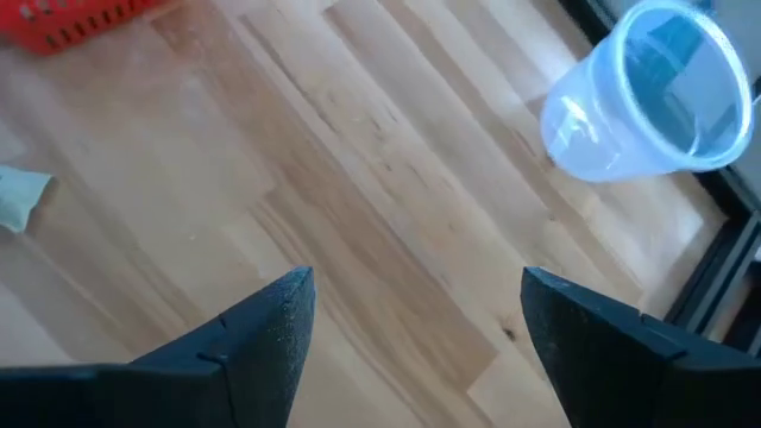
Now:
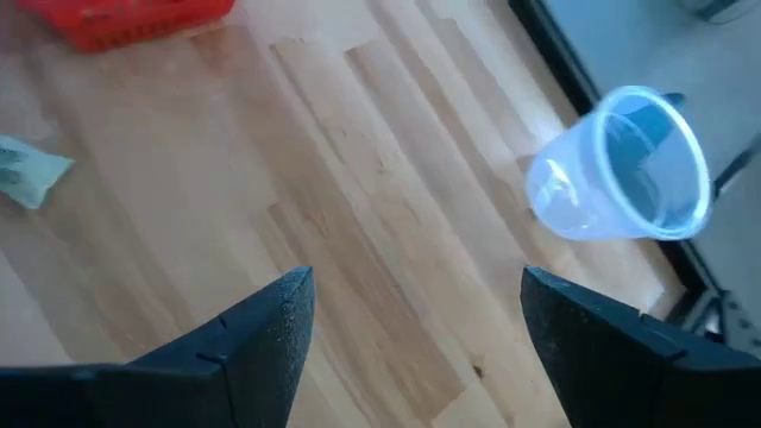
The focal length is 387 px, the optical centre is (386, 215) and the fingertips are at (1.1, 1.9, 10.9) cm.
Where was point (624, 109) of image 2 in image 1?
[645, 27]
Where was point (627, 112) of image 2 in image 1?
[648, 30]
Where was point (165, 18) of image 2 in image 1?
[117, 3]
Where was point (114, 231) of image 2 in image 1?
[108, 241]
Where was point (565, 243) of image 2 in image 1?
[588, 187]
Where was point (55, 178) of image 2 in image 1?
[36, 196]
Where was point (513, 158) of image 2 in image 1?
[522, 102]
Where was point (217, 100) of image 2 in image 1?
[190, 86]
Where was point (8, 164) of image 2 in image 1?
out of view
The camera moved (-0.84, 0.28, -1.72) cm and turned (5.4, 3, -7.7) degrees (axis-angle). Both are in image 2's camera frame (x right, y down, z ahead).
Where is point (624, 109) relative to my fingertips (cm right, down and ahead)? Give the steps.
Match in image 1: (645, 27)
Lens distortion: small
Without the rotation = (645, 27) rotated by (-5.4, -3, 7.7) degrees = (627, 107)
Shift in x = 627 - 624 = 3 px, too small to triangulate
Depth: about 27.2 cm
Right of the camera: about 17.0 cm
Down from the camera: about -7.5 cm
Offset = (right, down, depth) - fingertips = (17.0, -7.5, 27.2) - (1.1, 1.9, 10.9) = (15.9, -9.4, 16.3) cm
Between the fingers? no
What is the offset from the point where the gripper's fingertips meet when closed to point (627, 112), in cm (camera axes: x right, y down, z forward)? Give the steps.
Match in image 1: (648, 30)
Lens distortion: small
Without the rotation = (648, 30) rotated by (-5.4, -3, 7.7) degrees = (629, 111)
Shift in x = 629 - 627 = 2 px, too small to triangulate
Depth: about 27.5 cm
Right of the camera: about 17.3 cm
Down from the camera: about -7.5 cm
Offset = (right, down, depth) - fingertips = (17.3, -7.5, 27.5) - (1.1, 1.9, 10.9) = (16.2, -9.4, 16.6) cm
Between the fingers? no
